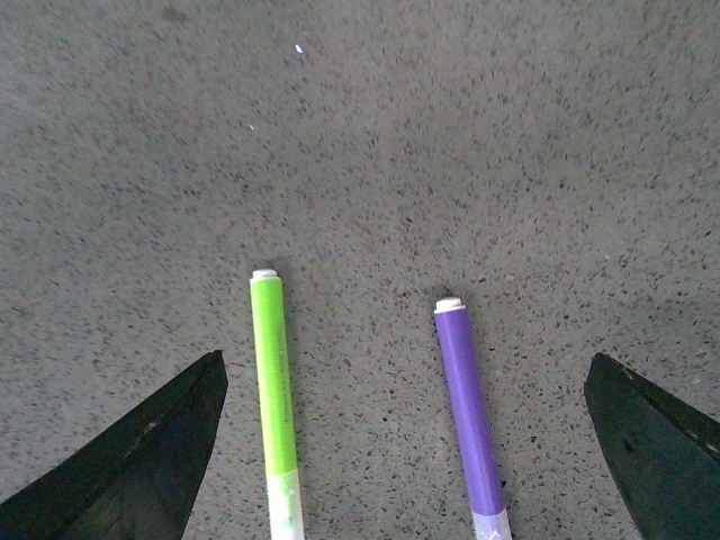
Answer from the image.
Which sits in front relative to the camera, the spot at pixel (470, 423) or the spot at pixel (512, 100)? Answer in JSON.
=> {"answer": "spot at pixel (470, 423)"}
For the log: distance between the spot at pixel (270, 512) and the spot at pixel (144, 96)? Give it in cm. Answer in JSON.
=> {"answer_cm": 23.8}
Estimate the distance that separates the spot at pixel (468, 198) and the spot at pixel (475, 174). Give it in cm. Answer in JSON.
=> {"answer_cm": 1.3}
